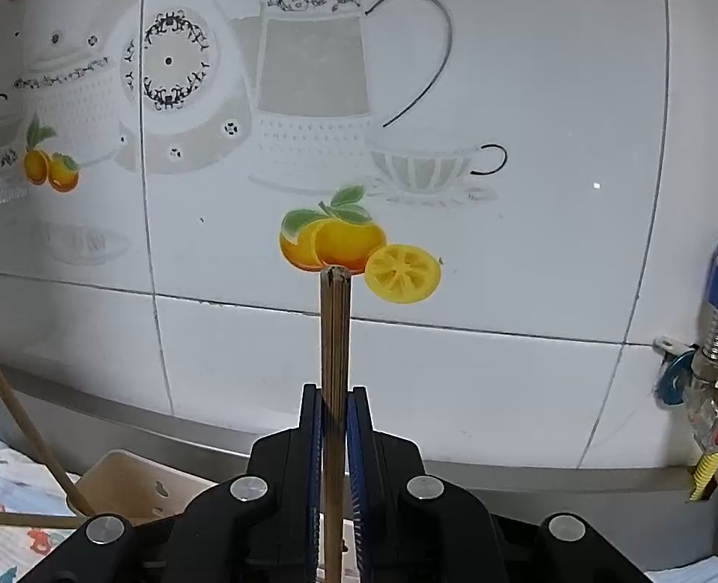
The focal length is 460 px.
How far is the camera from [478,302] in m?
0.279

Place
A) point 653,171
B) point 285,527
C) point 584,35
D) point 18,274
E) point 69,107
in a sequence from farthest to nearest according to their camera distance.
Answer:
1. point 18,274
2. point 69,107
3. point 653,171
4. point 584,35
5. point 285,527

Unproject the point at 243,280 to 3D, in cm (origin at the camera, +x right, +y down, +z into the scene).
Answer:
(-7.6, -0.7, 29.9)

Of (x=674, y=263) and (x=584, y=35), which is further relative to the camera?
(x=674, y=263)

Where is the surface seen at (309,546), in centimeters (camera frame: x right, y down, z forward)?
(-0.8, 4.3, 6.9)

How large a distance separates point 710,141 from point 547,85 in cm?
11.7

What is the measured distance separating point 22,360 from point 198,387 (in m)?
0.217

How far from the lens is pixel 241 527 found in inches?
2.75

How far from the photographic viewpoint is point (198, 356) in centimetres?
32.8

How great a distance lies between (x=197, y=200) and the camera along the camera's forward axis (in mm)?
282

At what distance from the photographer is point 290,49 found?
23.9 cm

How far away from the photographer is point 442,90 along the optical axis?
23.7cm

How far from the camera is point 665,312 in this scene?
0.261m

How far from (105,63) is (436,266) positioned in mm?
262

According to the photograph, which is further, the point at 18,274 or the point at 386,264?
the point at 18,274

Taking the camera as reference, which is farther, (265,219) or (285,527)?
(265,219)

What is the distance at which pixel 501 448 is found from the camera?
317 millimetres

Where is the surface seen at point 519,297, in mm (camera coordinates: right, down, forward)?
(99, 4, 274)

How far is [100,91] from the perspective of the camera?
262 mm

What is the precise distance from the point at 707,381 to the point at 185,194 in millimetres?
363

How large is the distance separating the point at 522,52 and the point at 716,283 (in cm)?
18.1

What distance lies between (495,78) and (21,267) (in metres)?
0.401

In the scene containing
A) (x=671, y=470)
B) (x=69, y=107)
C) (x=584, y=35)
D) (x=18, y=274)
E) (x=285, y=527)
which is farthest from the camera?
(x=18, y=274)
